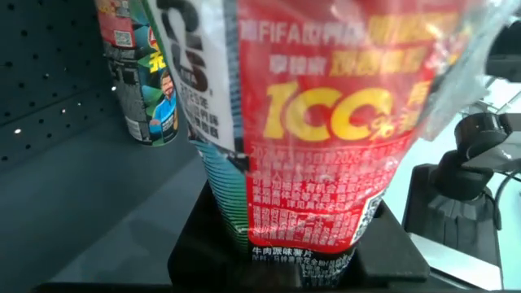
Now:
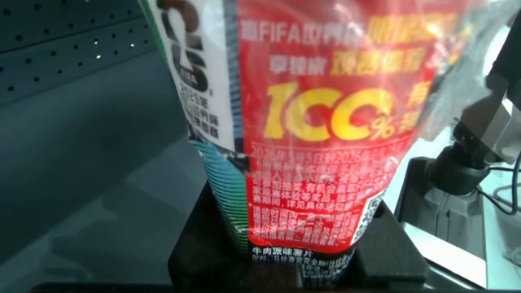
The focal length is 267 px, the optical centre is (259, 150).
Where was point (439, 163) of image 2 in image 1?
[442, 169]
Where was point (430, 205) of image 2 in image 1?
[436, 213]
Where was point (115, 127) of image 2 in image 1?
[118, 168]
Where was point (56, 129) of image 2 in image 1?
[67, 175]
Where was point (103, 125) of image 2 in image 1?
[108, 168]
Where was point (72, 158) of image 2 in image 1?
[81, 201]
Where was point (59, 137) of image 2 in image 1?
[70, 182]
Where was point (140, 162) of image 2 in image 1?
[140, 199]
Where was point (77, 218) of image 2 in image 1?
[85, 255]
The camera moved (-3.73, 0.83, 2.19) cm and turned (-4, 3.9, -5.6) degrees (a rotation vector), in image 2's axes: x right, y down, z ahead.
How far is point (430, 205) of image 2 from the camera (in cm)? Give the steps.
Same point in image 1: (436, 213)
Lens distortion: small
With the camera's turn undone = (436, 213) rotated by (4, -3.9, 5.6) degrees = (403, 207)
Disparity in x = 403 − 430 = -27 px
Pixels from centre = 403 − 259 = 144 px
Depth = (focal length × move right − pixels from centre × move ahead) / disparity = (267 × (-3.73) − 144 × 2.19) / (-27) = (-995.91 − 315.36) / (-27) = -1311.27 / (-27) = 48.6 cm
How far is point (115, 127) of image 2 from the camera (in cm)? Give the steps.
Same point in image 1: (118, 168)
Lens distortion: small
With the camera's turn undone = (118, 168) rotated by (4, -3.9, 5.6) degrees = (94, 134)
Disparity in x = 94 − 115 = -21 px
Pixels from centre = 94 − 259 = -165 px
Depth = (focal length × move right − pixels from centre × move ahead) / disparity = (267 × (-3.73) − (-165) × 2.19) / (-21) = (-995.91 − (-361.35)) / (-21) = -634.56 / (-21) = 30.2 cm
